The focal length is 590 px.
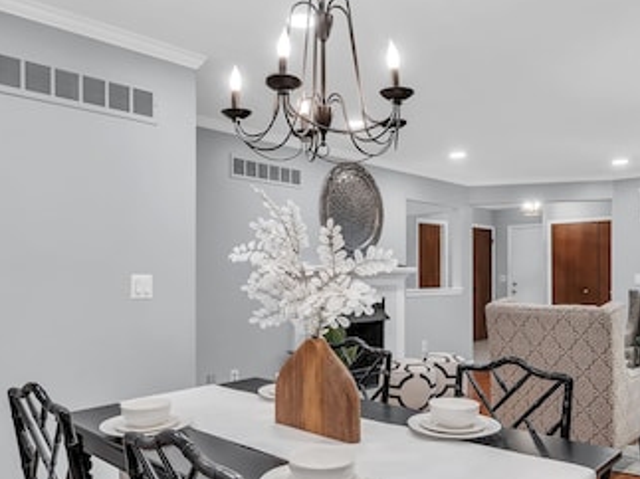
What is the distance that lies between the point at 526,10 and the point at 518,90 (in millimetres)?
1209

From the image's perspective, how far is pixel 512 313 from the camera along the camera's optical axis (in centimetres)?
360

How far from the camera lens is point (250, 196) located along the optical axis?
478 cm

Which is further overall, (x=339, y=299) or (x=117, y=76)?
(x=117, y=76)

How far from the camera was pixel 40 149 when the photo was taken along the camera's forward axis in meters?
2.77

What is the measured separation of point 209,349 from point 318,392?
2.78 meters

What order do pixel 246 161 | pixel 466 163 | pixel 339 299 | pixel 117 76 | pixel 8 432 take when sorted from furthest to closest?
pixel 466 163
pixel 246 161
pixel 117 76
pixel 8 432
pixel 339 299

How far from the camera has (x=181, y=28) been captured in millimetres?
3026

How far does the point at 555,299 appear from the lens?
8.04 m

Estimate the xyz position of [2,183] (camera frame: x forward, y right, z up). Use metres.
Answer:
(2.66, -1.36, 0.23)

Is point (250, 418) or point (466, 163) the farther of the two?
point (466, 163)

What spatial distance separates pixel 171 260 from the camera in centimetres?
320

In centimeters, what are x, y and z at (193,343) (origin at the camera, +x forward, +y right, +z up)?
(326, -69, -58)

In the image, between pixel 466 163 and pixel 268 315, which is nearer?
pixel 268 315

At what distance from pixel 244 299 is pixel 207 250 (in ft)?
1.69

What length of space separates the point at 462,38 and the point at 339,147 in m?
2.43

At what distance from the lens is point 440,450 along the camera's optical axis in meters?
1.59

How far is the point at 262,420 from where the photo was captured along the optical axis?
1.92m

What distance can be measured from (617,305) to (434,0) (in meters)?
1.97

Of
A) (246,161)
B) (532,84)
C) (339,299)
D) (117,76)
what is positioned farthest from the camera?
(246,161)

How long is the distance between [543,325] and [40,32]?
303 cm

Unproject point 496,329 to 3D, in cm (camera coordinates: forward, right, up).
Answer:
(368, 112, -58)

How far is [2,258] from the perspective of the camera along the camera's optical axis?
8.61ft
